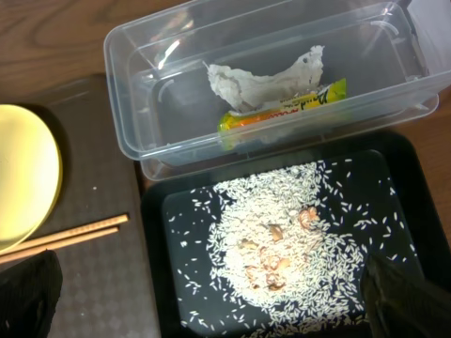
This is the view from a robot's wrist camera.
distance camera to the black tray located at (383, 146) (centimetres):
30.7
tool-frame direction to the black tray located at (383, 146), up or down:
down
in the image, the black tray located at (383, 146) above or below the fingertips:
above
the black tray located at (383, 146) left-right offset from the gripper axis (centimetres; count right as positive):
17.8
